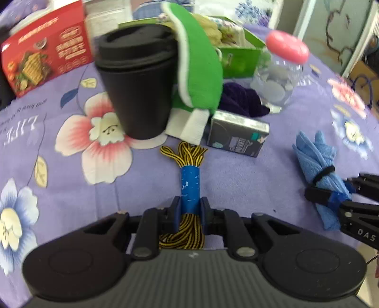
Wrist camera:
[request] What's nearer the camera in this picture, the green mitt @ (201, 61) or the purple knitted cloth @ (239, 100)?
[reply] green mitt
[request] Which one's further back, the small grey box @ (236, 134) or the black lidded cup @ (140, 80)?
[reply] small grey box
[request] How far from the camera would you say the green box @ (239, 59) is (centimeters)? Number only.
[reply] 26.9
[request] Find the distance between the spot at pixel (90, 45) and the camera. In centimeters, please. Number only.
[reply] 28.2
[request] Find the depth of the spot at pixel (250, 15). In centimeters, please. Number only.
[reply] 42.8
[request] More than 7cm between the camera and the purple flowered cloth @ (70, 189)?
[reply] yes
